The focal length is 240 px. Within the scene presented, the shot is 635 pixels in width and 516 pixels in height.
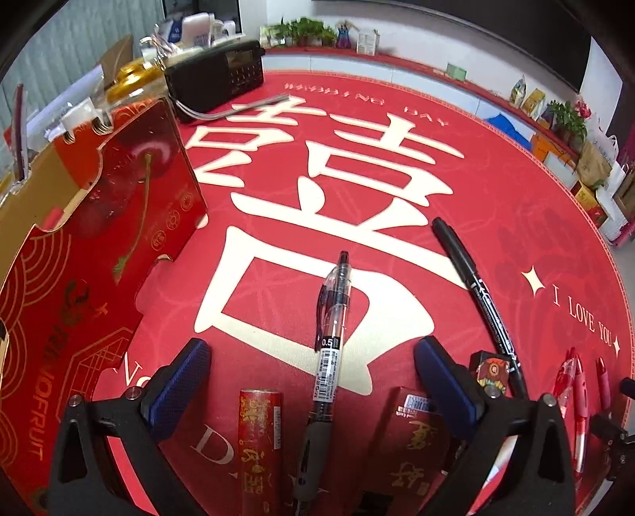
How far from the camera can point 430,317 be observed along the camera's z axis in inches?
4.69

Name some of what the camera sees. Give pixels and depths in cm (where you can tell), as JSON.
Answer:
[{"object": "black radio", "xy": [216, 79], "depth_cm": 23.2}, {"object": "red fruit box", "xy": [99, 237]}, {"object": "red tube", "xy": [260, 441], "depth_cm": 8.3}, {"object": "black gel pen", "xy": [327, 353], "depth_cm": 10.3}, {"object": "red packet", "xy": [412, 441], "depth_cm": 8.6}, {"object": "black marker", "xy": [476, 293], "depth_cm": 11.9}]

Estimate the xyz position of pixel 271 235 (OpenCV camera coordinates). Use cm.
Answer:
(-2.4, -2.2, 14.7)

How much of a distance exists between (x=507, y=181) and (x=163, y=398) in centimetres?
32.4

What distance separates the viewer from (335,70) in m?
1.18

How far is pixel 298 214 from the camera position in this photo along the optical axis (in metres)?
0.16

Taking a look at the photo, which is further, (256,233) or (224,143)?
(224,143)

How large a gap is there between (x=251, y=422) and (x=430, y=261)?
0.429 ft

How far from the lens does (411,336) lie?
0.12 m

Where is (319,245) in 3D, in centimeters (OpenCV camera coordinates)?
(0.5, -1.5, 14.3)

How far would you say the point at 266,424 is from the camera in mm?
87

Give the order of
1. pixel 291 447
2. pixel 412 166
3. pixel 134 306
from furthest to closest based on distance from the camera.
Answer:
pixel 412 166 → pixel 134 306 → pixel 291 447

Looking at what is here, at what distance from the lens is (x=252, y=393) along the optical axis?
9.3 cm

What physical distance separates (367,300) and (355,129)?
0.19 metres

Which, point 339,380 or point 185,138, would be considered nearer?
point 339,380

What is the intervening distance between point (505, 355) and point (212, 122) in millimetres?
352

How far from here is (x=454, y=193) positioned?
17.1 cm

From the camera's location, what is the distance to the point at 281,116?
0.774ft
